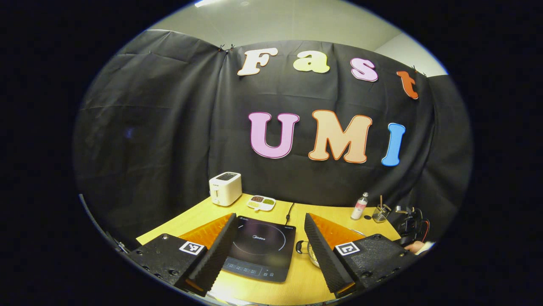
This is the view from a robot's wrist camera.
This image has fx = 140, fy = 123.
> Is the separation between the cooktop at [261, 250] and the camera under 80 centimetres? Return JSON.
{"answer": true}
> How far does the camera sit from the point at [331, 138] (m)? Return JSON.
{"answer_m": 0.665}
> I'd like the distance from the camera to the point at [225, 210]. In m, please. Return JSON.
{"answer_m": 0.619}
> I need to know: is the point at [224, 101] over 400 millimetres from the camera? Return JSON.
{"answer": true}
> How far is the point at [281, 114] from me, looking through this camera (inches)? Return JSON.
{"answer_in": 28.5}
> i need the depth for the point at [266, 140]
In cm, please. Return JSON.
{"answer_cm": 77.9}
